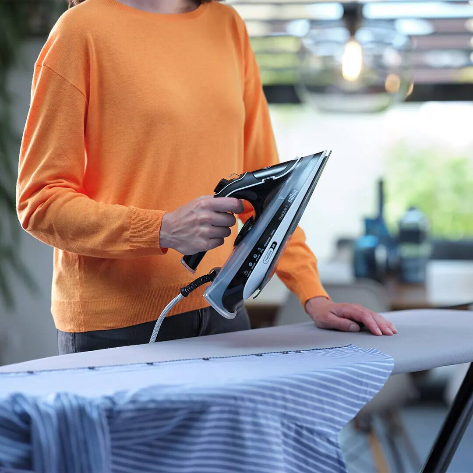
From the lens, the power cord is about 1.45m away.
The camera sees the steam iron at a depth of 1.39m.
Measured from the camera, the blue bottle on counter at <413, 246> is 3.17m away.
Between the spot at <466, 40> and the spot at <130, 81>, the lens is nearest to the spot at <130, 81>.
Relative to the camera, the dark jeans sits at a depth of 1.50m.
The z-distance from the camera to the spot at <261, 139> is 1.68m.
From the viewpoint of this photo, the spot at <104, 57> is 1.44m away.
